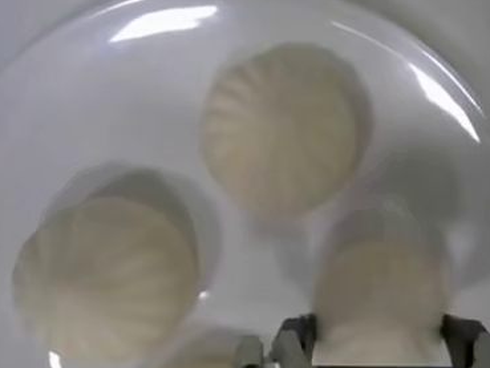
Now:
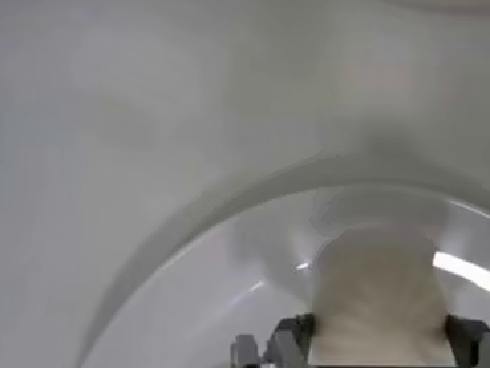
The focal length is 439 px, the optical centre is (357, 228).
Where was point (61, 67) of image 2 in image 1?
out of view
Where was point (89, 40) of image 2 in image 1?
out of view
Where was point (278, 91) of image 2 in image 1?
out of view
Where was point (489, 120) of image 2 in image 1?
out of view
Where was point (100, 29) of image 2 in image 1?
out of view
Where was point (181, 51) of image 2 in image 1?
out of view
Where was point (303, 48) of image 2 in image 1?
out of view
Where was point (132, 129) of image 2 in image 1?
out of view
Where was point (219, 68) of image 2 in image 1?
out of view
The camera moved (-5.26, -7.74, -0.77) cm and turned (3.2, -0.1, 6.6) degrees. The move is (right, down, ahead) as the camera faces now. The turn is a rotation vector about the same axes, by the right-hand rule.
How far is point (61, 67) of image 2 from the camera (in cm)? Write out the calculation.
In image 1: out of view, so can't triangulate
Depth ≈ 23.1 cm
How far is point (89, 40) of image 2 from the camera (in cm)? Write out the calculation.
In image 1: out of view, so can't triangulate
Depth ≈ 23.3 cm
